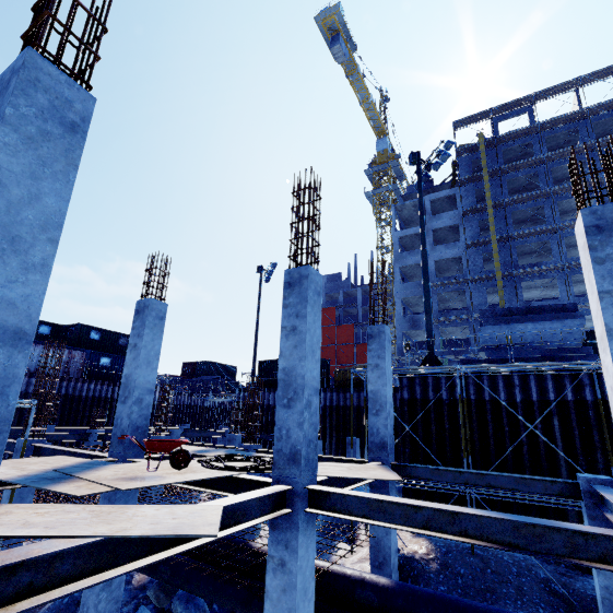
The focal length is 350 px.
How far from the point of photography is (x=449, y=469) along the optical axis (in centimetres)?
932

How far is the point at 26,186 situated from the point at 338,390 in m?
23.5

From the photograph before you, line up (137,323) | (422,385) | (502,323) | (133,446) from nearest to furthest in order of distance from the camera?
(133,446) < (137,323) < (422,385) < (502,323)

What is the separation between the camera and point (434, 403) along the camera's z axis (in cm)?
1401

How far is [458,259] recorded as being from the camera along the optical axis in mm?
41080

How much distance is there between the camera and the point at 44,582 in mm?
2849

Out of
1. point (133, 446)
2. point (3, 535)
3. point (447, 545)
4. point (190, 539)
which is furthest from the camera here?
point (447, 545)

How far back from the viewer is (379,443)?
10279mm

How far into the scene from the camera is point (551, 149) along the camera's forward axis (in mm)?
40636

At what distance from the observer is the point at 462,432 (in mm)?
11748

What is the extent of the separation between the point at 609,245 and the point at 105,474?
837 cm

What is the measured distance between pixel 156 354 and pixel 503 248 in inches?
1486

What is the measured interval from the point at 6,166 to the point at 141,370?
712cm

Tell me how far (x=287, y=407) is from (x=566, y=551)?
4.31 m

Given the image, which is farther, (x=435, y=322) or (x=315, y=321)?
(x=435, y=322)

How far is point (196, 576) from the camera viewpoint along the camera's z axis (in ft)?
28.5

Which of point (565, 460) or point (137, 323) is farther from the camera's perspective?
point (565, 460)

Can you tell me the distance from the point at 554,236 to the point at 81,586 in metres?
42.6

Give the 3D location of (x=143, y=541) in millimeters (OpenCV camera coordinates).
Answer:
(-1739, 2522, 3647)

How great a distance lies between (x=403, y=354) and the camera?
39.0 metres

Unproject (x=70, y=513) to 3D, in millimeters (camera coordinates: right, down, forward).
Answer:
(-2629, 2312, 3796)

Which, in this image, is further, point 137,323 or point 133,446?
point 137,323

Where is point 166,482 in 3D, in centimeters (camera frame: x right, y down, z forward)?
(-220, 278, 540)
